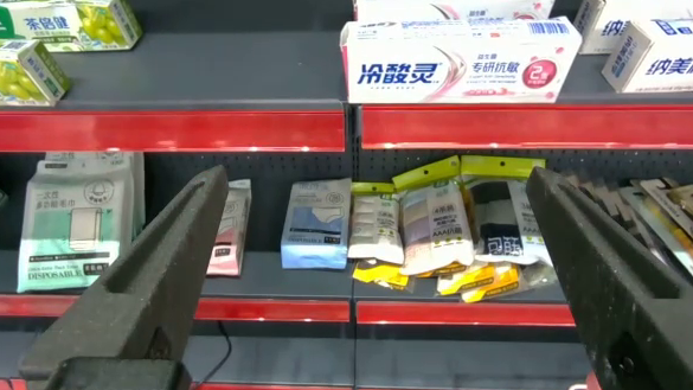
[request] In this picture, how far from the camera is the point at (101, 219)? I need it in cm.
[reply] 70.5 centimeters
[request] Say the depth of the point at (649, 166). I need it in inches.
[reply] 32.6 inches
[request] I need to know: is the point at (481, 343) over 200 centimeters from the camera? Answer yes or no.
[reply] No
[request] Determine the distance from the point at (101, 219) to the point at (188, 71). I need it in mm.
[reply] 449 millimeters
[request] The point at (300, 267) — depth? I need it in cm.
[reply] 71.4 centimeters
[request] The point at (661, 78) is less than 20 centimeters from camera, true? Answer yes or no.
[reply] No
